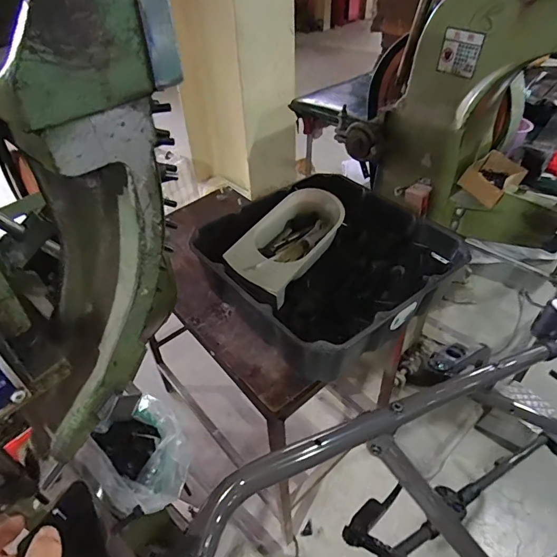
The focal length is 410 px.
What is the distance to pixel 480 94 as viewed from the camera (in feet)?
2.633

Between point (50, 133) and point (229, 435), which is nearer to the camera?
point (50, 133)

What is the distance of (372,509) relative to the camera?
59.9cm

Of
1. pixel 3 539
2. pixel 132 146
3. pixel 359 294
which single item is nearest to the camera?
pixel 132 146

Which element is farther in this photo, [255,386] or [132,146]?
[255,386]

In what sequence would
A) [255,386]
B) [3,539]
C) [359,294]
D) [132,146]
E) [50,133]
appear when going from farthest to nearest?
1. [359,294]
2. [255,386]
3. [3,539]
4. [132,146]
5. [50,133]

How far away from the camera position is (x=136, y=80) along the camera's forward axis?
0.177 m

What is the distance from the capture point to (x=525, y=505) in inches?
49.16

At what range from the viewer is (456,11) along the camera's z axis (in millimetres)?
766

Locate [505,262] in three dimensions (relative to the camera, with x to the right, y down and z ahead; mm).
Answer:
(1028, -71, 1870)

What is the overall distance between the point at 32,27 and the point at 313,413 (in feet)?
4.651

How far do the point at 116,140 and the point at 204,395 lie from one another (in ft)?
4.722

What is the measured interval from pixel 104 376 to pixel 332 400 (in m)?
1.332

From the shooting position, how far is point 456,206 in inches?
37.61

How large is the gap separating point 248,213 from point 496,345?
1.310 meters

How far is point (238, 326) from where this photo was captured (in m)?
0.872

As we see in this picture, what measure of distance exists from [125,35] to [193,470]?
136.3 cm

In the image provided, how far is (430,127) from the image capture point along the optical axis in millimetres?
911

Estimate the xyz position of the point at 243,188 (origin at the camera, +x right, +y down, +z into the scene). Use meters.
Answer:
(-0.185, -0.476, 2.171)

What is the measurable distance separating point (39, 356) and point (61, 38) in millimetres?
156

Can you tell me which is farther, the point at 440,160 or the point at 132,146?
the point at 440,160

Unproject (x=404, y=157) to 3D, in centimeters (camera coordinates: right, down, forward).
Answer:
(28.9, -27.9, 94.9)

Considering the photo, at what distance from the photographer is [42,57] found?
14.8 cm
